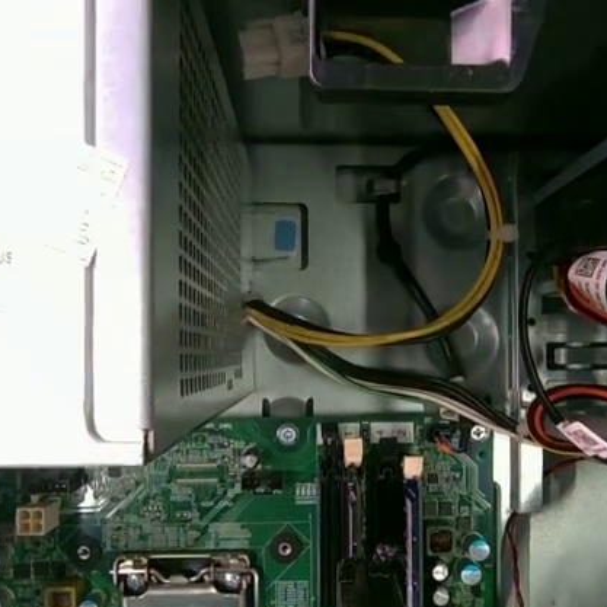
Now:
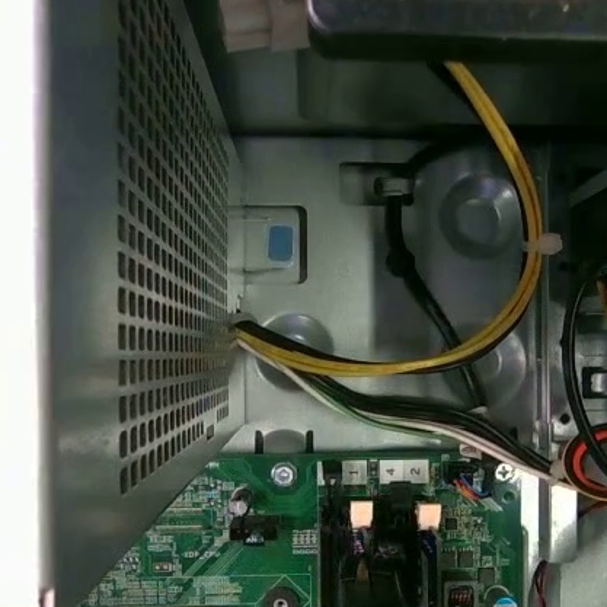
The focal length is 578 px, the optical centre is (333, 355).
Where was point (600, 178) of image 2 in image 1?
[558, 178]
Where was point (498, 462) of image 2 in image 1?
[473, 423]
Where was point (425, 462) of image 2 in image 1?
[410, 424]
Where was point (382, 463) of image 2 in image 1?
[372, 425]
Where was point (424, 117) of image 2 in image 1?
[408, 126]
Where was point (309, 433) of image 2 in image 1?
[309, 400]
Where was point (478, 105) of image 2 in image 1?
[446, 120]
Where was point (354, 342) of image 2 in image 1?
[348, 319]
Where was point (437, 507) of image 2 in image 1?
[420, 459]
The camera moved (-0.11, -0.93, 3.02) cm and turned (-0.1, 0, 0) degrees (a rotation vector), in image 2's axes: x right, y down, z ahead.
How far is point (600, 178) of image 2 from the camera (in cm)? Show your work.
In image 1: (558, 178)
Lens distortion: small
With the camera's turn undone = (558, 178) rotated by (0.1, 0, 0) degrees = (558, 177)
Parallax in x = 558 − 600 = -42 px
Pixels from centre = 558 − 333 = 225 px
Depth = (focal length × move right − pixels from centre × move ahead) / parallax = (578 × (-0.11) − 225 × 3.02) / (-42) = (-63.58 − 679.5) / (-42) = -743.08 / (-42) = 17.7 cm
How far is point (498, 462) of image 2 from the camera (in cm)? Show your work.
In image 1: (473, 423)
Lens distortion: small
With the camera's turn undone = (473, 423) rotated by (0.1, 0, 0) degrees = (473, 422)
Parallax in y = 422 − 462 = -40 px
Pixels from centre = 422 − 355 = 67 px
Depth = (focal length × move down − pixels from centre × move ahead) / parallax = (578 × (-0.93) − 67 × 3.02) / (-40) = (-537.54 − 202.34) / (-40) = -739.88 / (-40) = 18.5 cm
